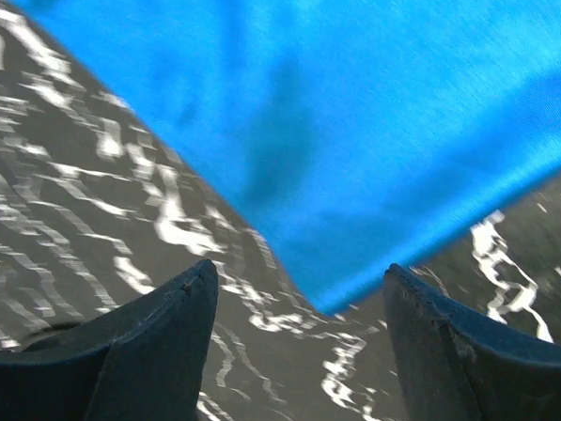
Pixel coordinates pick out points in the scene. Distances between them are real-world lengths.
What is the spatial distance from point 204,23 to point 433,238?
0.152m

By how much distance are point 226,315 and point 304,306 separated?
0.053 m

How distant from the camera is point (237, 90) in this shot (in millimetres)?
199

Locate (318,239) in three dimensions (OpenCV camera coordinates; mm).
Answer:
(21, 16, 222)

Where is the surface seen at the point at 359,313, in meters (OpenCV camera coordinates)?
(0.048, 0.062, 0.242)

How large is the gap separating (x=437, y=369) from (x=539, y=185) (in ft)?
0.475

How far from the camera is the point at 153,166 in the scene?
0.751 feet

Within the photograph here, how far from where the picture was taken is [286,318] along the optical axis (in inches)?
10.02

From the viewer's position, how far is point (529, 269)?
20.7 cm

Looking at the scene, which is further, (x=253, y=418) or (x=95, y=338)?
(x=253, y=418)

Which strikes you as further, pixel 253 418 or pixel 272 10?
pixel 253 418

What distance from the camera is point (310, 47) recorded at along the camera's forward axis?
18.4cm

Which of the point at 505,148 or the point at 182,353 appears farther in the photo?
the point at 505,148

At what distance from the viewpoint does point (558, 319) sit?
215 mm

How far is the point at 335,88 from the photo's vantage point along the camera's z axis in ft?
0.622

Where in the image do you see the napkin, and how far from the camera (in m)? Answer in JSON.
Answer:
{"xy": [365, 131], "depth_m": 0.195}

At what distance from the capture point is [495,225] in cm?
20.1

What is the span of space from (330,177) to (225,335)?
5.26 inches
